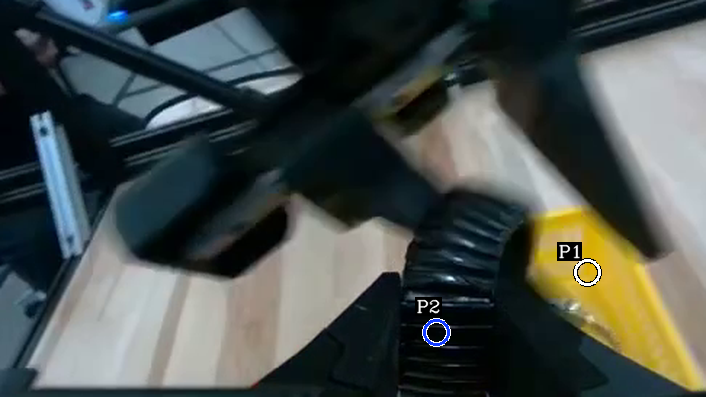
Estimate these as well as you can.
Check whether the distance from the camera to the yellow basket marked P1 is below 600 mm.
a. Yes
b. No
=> a.
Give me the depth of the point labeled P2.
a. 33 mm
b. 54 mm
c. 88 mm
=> c.
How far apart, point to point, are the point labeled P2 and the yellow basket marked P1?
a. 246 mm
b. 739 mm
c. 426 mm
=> a.
